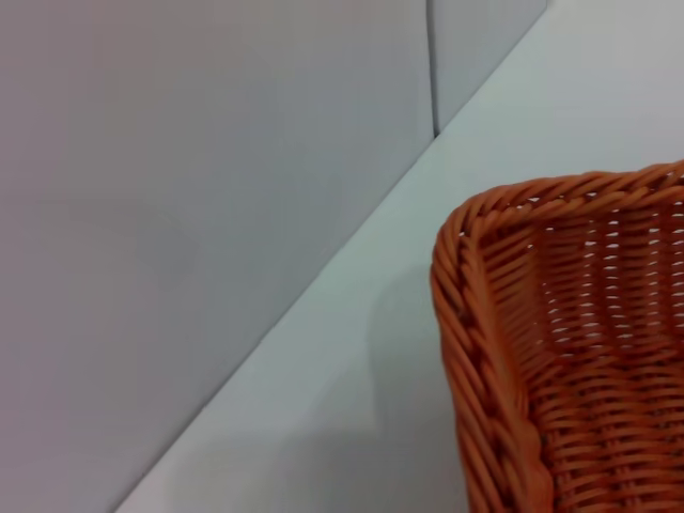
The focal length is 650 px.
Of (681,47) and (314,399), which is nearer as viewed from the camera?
(314,399)

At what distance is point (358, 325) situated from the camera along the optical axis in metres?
0.352

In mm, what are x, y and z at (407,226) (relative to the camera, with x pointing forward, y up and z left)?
(392, 20, -44)

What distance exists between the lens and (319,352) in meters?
0.346

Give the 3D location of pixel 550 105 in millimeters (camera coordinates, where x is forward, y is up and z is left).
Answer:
(440, 104, -145)

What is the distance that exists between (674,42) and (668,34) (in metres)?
0.011

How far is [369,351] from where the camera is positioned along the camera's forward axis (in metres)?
0.342

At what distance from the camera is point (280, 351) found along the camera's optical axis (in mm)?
354

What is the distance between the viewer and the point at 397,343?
0.343 meters

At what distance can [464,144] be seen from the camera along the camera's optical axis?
1.409 feet

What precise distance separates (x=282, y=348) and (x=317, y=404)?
4.0 cm

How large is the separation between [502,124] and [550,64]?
0.228ft

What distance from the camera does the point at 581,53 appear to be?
0.469 metres

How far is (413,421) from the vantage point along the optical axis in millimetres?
321

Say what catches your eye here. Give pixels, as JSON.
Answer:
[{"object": "basket", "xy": [556, 354]}]
